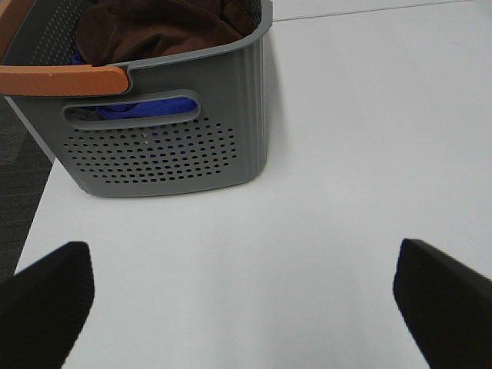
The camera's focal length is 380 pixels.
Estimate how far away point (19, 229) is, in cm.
118.6
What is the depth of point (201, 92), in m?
0.33
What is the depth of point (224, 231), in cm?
41.1
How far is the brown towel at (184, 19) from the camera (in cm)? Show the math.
Physical size ≈ 22.6 cm
Opposite edges: (76, 36), (245, 10)
Size in the image = √((245 − 76)² + (36 − 10)²) = 171 px
Distance from the camera = focal length × physical size / size in the image = 380 × 22.6 / 171 = 50.2 cm
